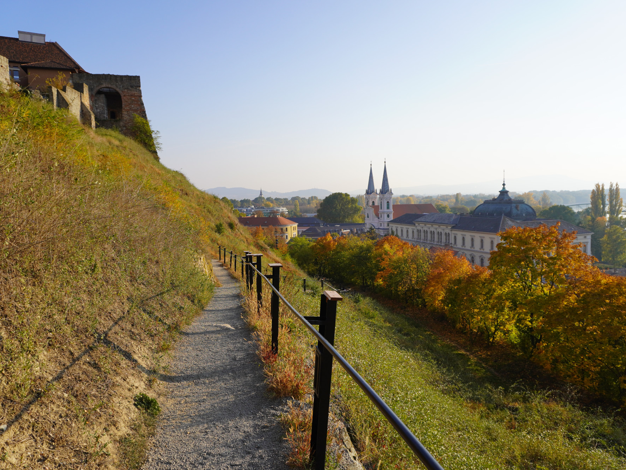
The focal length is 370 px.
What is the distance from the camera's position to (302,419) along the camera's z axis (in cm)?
343

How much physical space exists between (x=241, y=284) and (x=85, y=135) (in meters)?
8.10

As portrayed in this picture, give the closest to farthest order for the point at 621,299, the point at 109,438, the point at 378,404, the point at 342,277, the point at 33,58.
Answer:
the point at 378,404 < the point at 109,438 < the point at 621,299 < the point at 33,58 < the point at 342,277

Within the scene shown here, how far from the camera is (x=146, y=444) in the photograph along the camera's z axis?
3218 mm

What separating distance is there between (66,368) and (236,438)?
1692 mm

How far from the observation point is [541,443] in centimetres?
762

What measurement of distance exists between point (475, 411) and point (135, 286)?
9.02 meters

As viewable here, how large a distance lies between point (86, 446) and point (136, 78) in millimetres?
25331

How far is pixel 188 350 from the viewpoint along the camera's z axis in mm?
5713

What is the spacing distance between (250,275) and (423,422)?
5538 mm

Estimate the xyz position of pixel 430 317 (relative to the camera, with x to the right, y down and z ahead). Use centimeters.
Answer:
(860, 608, 2721)

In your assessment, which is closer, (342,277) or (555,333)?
(555,333)

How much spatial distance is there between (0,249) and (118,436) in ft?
6.85

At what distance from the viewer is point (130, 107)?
2315 centimetres

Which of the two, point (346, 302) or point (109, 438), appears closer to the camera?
point (109, 438)

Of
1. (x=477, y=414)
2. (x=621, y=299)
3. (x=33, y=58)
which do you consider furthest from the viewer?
(x=33, y=58)

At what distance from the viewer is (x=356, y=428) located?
12.5 feet

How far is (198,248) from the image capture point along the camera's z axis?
478 inches

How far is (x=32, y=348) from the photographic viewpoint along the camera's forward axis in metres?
3.06

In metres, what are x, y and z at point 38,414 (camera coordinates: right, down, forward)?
(-2.07, 1.35, 2.71)

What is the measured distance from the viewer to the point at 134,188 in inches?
341

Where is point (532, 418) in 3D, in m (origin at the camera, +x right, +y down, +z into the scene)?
(5.92, 4.96, 10.12)
